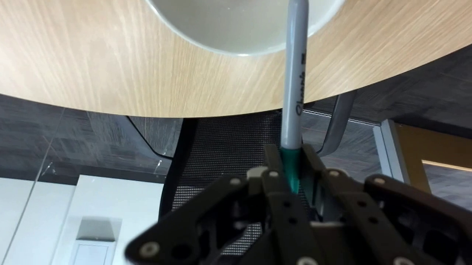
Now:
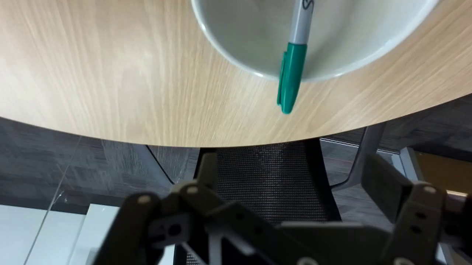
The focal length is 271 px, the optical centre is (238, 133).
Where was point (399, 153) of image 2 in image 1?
[380, 125]
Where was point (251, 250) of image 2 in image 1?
on the gripper
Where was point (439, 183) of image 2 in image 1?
[415, 153]
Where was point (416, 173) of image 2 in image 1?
[394, 146]
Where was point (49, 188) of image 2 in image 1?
[36, 160]
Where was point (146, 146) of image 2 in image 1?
[127, 117]
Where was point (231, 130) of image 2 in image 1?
[201, 100]
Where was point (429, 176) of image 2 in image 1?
[408, 148]
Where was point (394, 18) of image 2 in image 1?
out of view
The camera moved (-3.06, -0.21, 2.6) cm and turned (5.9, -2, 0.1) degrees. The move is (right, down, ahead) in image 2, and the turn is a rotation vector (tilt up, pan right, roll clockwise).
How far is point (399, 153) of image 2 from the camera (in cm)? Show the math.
Match in image 1: (380, 125)
Lens distortion: small
Without the rotation = (380, 125) rotated by (-5.9, 2, -0.1) degrees = (393, 153)
Disparity in x = 393 − 399 = -6 px, too small to triangulate
Depth by eye ≈ 187.4 cm
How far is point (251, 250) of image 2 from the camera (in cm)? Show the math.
Match in image 1: it moves with the camera, so can't triangulate
Depth by eye ≈ 7.8 cm
